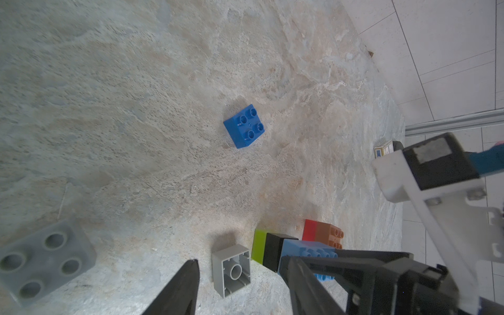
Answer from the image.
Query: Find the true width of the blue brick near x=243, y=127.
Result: ~3.6 cm
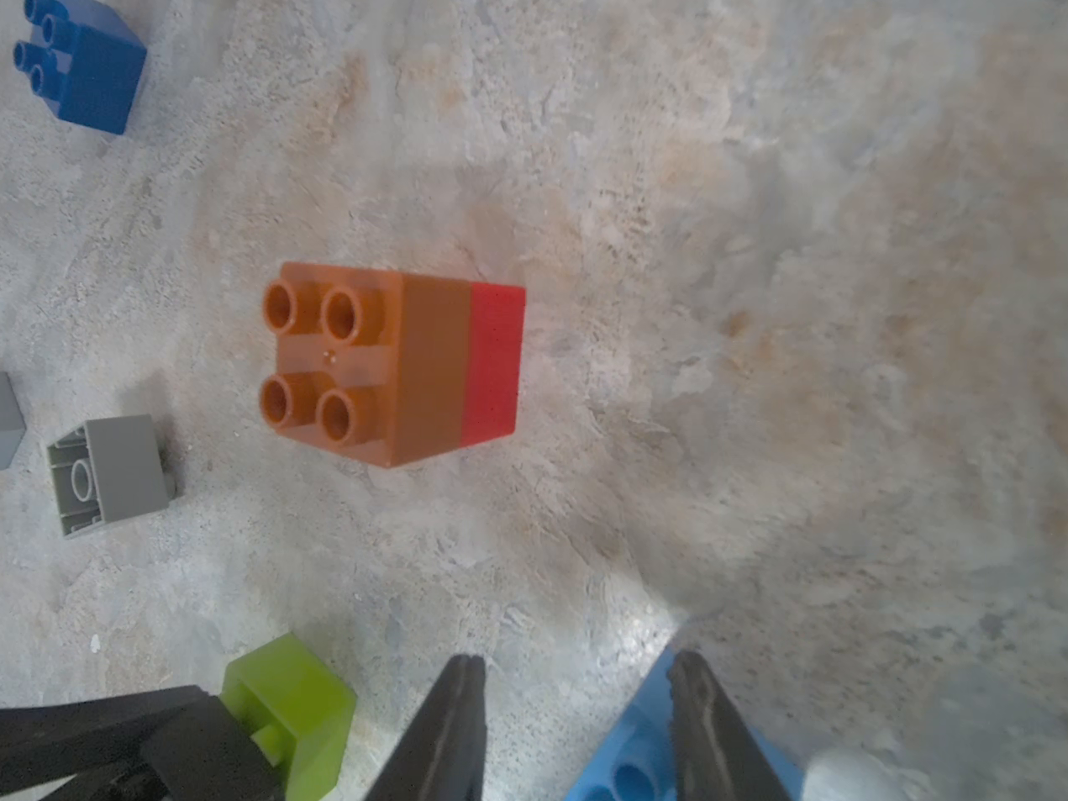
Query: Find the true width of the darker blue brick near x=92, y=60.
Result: ~4.2 cm
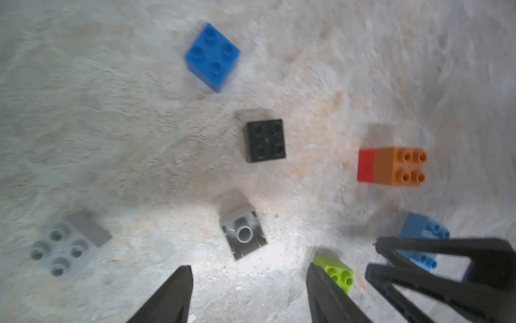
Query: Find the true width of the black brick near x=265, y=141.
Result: ~3.1 cm
